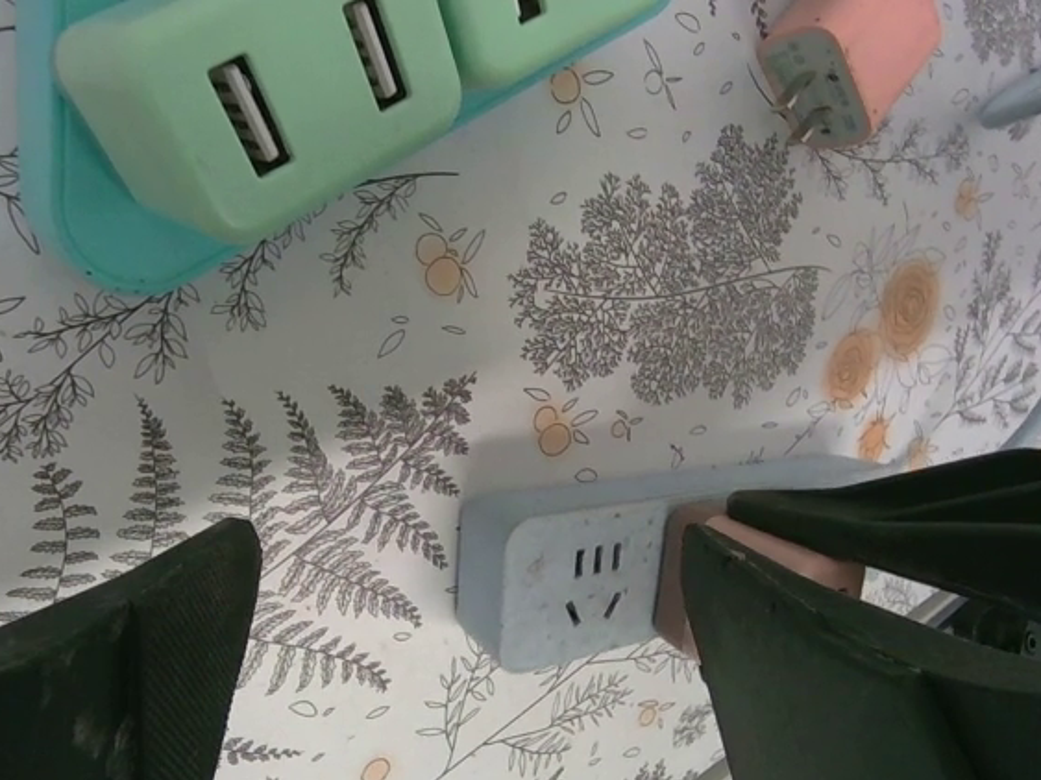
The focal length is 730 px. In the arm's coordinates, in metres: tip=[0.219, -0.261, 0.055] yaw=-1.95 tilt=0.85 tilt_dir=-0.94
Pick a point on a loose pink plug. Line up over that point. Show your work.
Loose pink plug: pixel (847, 63)
Spot straight below the gripper: (375, 489)
Error right in the picture ≈ 0.134 m
Error up in the picture ≈ 0.116 m
Picture right, in the arm's axes = (cos(yaw), sin(yaw)) = (cos(-1.95), sin(-1.95)) = (-0.370, -0.929)
Picture up, in the arm's axes = (-sin(yaw), cos(yaw)) = (0.929, -0.370)
Move = error right × picture right + error up × picture up = 0.134 × (-0.370, -0.929) + 0.116 × (0.929, -0.370) = (0.058, -0.167) m
New position = tip + move = (0.219, -0.261) + (0.058, -0.167) = (0.277, -0.428) m
Length of the move = √(0.058² + (-0.167)²) = 0.177 m
Lined up before moving (within 0.02 m)? 0.177 ≥ 0.02, so no
